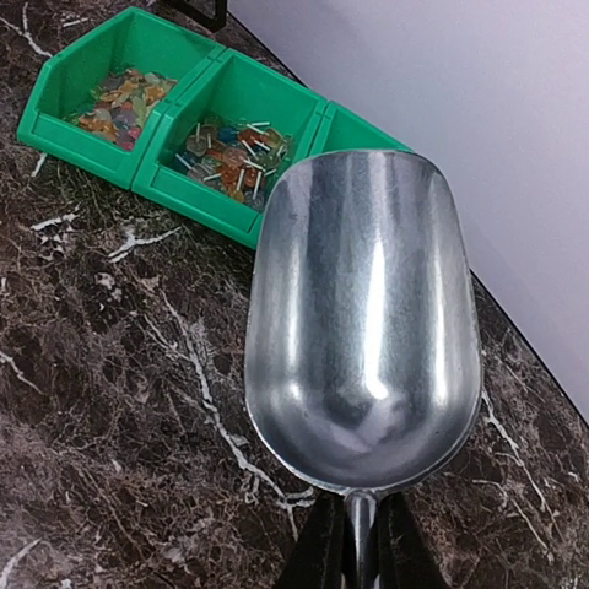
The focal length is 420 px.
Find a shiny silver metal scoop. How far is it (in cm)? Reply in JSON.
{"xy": [362, 377], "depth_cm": 8.5}
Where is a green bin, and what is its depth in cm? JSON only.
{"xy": [139, 39], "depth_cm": 34.2}
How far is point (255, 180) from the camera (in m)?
0.38
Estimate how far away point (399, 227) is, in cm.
9.7
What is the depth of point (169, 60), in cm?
36.5
